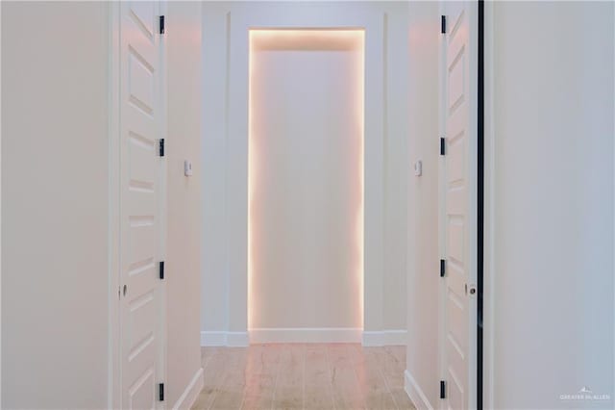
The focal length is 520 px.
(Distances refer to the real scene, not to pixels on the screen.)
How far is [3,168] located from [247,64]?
326 centimetres

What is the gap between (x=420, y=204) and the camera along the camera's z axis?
2799mm

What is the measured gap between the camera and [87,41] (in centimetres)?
154

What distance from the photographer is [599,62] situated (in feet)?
3.82

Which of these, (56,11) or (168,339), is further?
(168,339)

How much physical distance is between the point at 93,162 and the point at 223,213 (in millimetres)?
2659

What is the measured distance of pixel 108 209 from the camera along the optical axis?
1696 millimetres

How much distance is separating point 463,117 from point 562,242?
2.62 feet

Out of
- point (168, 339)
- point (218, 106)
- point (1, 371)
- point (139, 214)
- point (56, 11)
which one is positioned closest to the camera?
point (1, 371)

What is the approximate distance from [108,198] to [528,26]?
1401 millimetres

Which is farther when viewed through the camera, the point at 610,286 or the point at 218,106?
the point at 218,106

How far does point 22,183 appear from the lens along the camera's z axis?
1.18 m

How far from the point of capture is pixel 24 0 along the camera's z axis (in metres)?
1.17

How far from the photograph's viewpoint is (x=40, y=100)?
1251 mm

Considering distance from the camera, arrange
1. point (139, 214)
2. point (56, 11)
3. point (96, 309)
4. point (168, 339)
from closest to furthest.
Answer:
point (56, 11)
point (96, 309)
point (139, 214)
point (168, 339)

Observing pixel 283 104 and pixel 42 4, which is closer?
pixel 42 4

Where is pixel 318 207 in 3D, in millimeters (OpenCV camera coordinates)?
(93, 20, 4332)

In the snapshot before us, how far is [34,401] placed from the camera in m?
1.24

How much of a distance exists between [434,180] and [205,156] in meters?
2.26

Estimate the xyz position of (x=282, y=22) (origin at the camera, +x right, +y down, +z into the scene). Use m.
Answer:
(-0.20, -1.49, 4.22)

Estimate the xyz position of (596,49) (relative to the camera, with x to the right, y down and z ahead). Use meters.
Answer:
(0.66, -0.35, 1.17)

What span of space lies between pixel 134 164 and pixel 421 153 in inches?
60.6

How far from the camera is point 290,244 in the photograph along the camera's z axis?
4.33 meters
